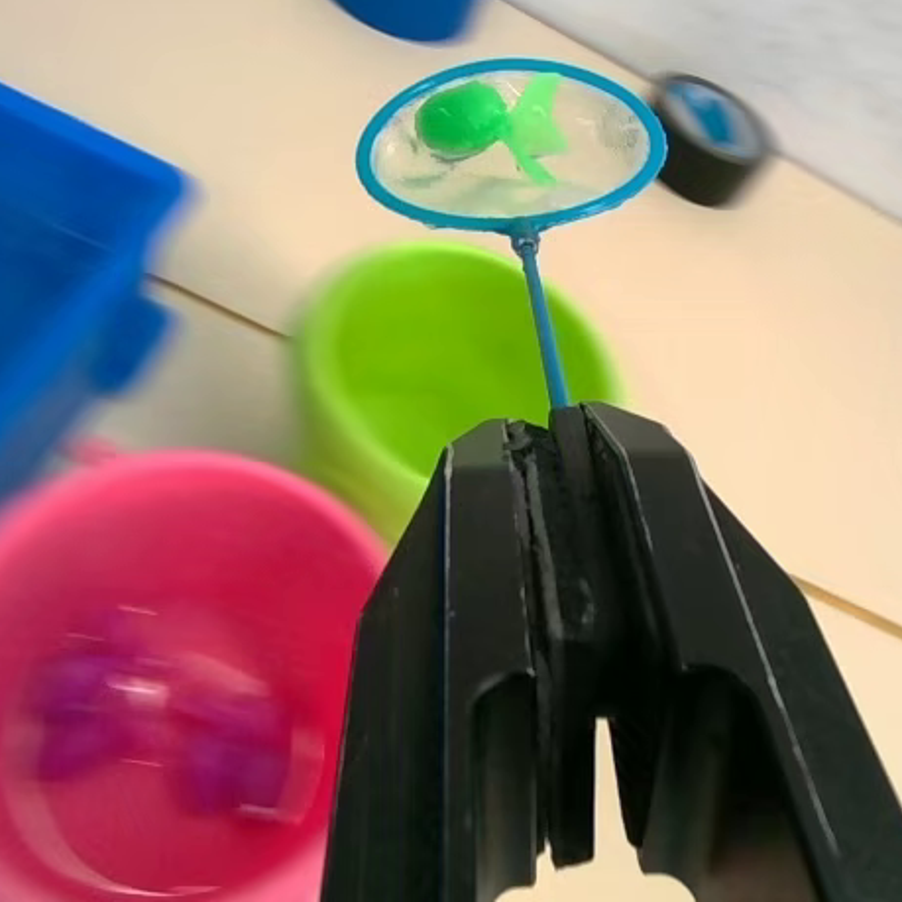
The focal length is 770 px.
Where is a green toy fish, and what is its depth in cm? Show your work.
Position in the image: (460, 120)
Opposite edges: (418, 136), (559, 127)
Apparent span = √((559 − 418)² + (136 − 127)²) = 141 px
Actual span ≈ 3.7 cm
Distance = focal length × actual span ÷ apparent span = 770 × 3.7 ÷ 141 = 20.2 cm
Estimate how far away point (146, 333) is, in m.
0.287
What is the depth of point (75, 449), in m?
0.257
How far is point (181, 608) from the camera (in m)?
0.227
